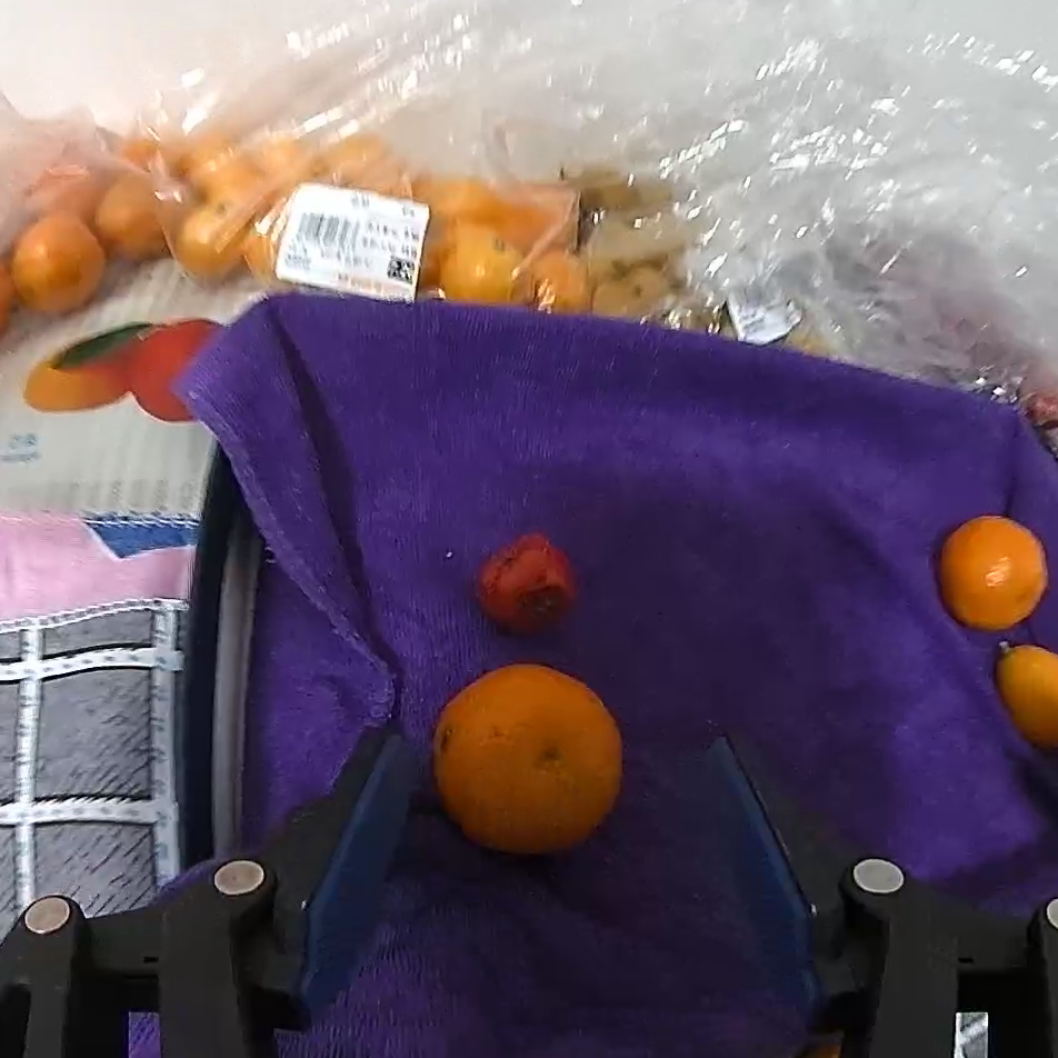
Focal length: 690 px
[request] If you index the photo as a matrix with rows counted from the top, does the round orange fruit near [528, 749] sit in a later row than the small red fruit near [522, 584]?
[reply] Yes
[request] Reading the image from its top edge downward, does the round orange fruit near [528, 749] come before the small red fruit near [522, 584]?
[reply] No
